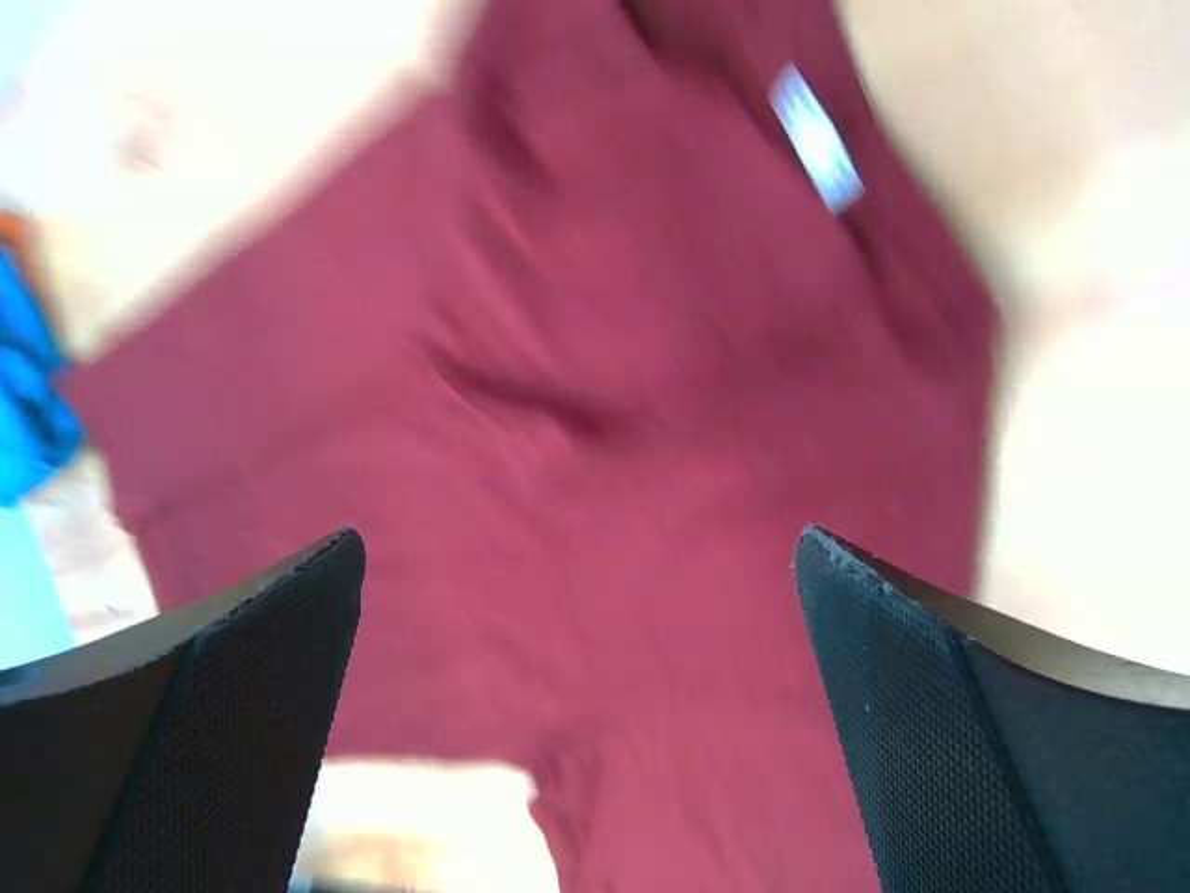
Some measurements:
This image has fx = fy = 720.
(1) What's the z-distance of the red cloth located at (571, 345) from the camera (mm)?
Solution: 329mm
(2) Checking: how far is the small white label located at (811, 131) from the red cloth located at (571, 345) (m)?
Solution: 0.133m
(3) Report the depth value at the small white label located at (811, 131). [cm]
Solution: 25.2cm
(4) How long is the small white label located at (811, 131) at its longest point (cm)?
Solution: 5.3cm
